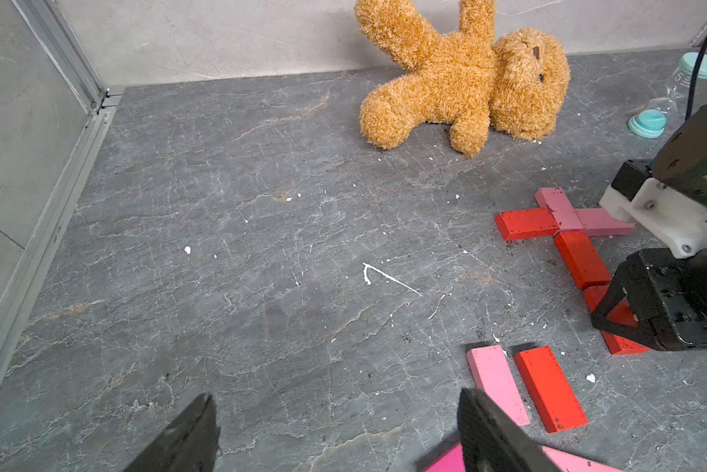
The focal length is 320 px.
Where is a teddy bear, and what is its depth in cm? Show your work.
Position in the image: (474, 82)
Endpoints: (395, 62), (568, 68)
Size in pixels = √((568 - 395)² + (68 - 62)²) = 173 px
Real size ≈ 22.6 cm
Distance from the camera = focal length × real size / size in pixels = 320 × 22.6 / 173 = 41.8 cm
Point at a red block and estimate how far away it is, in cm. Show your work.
Position in the image: (560, 409)
Endpoints: (532, 398), (567, 381)
Size in pixels = √((567 - 532)² + (398 - 381)²) = 39 px
Real size ≈ 3.4 cm
Distance from the camera = focal length × real size / size in pixels = 320 × 3.4 / 39 = 27.9 cm
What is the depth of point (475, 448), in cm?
8.2
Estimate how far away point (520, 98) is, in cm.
41.7
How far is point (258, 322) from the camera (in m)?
0.32
